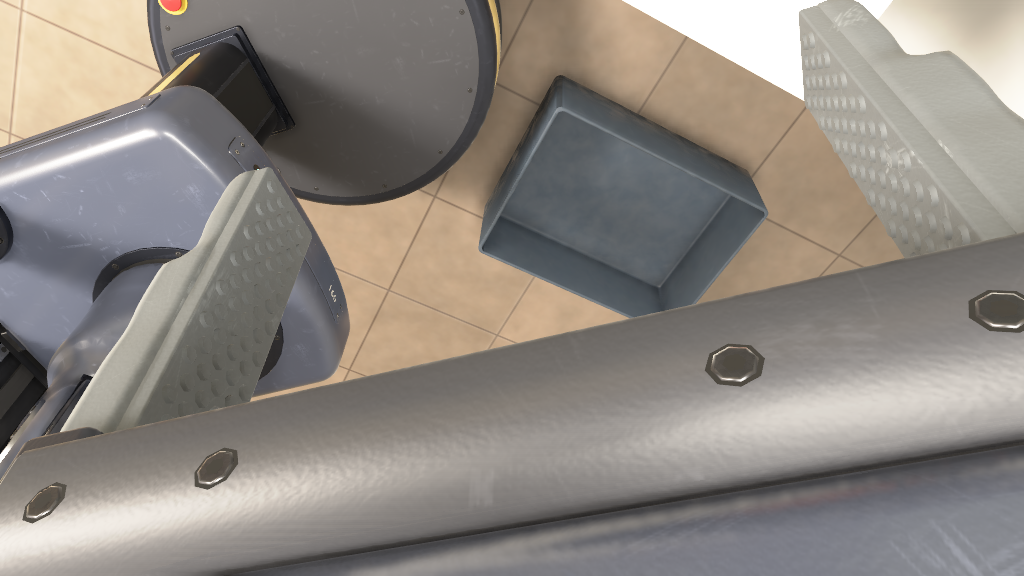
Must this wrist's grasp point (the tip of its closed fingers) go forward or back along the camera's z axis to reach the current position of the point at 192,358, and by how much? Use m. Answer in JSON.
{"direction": "back", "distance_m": 0.035}

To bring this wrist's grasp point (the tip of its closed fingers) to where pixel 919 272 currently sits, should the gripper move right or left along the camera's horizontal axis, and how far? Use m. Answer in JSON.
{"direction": "right", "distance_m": 0.032}

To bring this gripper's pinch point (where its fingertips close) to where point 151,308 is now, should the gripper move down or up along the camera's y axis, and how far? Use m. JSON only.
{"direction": "down", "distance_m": 0.036}

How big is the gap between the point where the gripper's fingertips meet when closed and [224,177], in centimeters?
46.5

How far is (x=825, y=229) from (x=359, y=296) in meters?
1.123

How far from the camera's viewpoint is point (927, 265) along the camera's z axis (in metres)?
0.063

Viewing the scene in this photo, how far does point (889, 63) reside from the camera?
110mm

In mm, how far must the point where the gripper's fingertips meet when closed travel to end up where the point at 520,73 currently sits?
1388

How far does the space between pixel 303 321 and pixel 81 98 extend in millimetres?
1257

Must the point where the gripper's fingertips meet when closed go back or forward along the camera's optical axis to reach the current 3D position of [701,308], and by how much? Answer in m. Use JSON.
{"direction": "back", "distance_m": 0.085}

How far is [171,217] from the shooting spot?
57.5 centimetres

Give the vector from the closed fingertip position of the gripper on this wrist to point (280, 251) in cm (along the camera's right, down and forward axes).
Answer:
(-5.2, 2.4, 0.1)

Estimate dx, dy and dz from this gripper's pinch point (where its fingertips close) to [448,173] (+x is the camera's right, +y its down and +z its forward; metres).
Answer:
(-0.145, -0.223, 1.465)

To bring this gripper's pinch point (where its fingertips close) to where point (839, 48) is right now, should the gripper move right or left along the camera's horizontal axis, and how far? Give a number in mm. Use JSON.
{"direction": "right", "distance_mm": 51}

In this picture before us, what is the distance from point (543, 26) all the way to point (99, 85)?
0.945 m

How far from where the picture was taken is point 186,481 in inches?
2.82

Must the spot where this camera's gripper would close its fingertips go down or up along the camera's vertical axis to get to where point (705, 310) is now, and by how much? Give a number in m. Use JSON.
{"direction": "down", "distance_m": 0.034}

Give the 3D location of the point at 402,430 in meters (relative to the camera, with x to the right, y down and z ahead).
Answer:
(-0.010, 0.013, 0.068)

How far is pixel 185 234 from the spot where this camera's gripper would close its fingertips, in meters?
0.507

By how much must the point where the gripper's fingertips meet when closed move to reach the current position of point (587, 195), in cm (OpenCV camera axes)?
(16.6, -17.5, 147.2)
